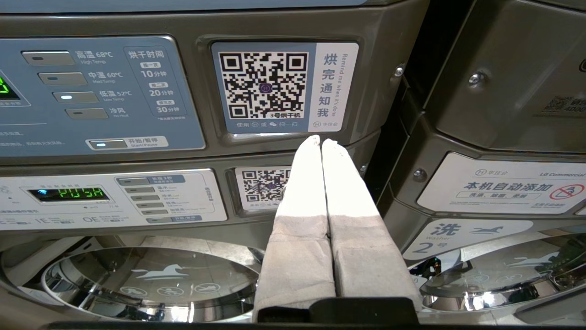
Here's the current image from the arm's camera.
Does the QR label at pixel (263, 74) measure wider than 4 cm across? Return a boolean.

true

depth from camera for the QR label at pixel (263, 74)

I'd say 22.6 cm.

